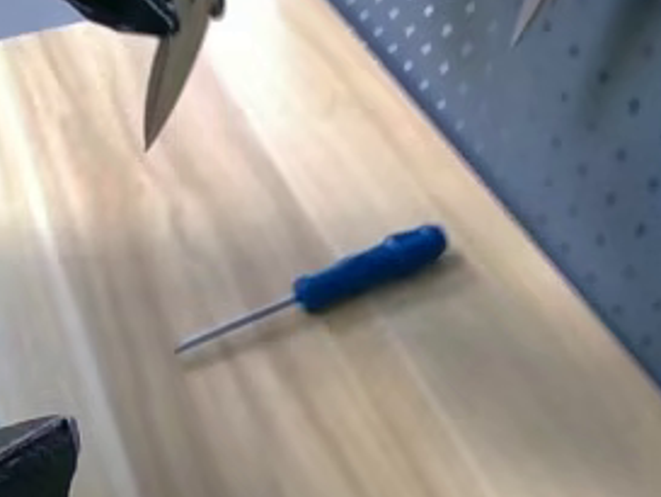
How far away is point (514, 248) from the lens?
518mm

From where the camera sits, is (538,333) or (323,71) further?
(323,71)

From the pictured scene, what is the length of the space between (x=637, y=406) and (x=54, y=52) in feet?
1.573

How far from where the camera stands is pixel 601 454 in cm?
41.2

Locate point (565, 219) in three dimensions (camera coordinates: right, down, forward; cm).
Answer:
(12.3, -1.5, 50.9)

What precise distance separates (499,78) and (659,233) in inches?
5.75

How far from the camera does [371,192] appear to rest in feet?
1.819

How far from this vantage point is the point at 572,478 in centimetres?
40.1

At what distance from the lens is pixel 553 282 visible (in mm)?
497

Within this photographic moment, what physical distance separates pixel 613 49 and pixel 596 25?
15 millimetres

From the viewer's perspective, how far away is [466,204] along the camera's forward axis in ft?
1.789

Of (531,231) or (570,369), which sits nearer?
(570,369)

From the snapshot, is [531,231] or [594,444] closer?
[594,444]

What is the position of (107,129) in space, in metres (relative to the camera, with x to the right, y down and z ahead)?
(-0.141, -0.074, 0.615)

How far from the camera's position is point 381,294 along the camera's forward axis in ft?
1.619

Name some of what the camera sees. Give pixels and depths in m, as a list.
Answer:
- small blue-handled screwdriver [308,287]: 0.480 m

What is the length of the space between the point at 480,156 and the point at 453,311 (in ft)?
0.445

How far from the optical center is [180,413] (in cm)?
43.1
